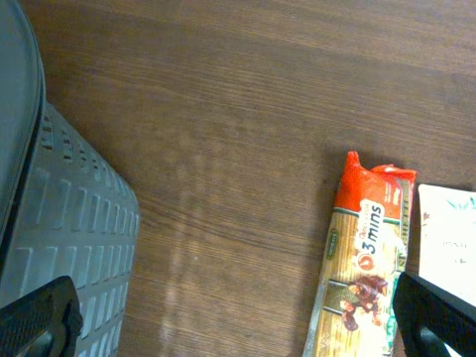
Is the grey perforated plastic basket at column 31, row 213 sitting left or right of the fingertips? Pretty sure it's left.
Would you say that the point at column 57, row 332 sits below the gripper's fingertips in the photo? Yes.
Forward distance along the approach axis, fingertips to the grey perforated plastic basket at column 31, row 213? 2.2 in from the fingertips.
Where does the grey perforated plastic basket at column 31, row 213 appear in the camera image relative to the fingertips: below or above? The grey perforated plastic basket at column 31, row 213 appears above the fingertips in the camera image.
